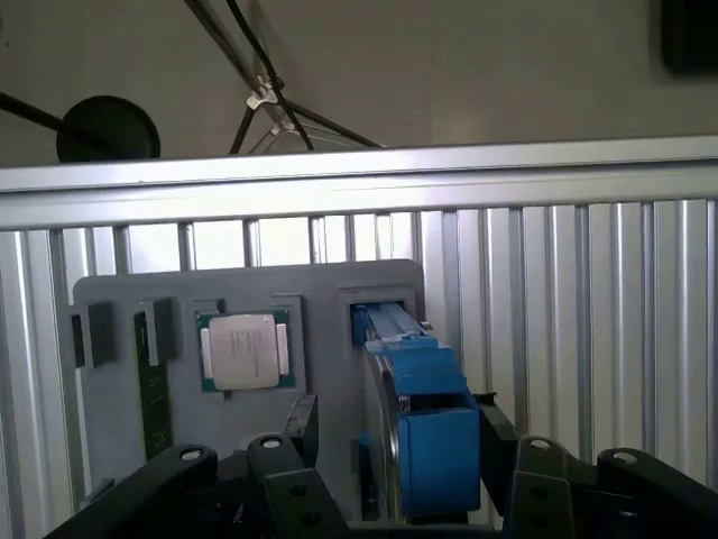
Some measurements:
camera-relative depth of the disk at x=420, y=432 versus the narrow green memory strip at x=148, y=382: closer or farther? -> closer
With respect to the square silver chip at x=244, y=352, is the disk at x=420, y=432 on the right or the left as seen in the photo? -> right
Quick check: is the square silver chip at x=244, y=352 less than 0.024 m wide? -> no
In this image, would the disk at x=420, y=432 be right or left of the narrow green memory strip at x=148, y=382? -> right
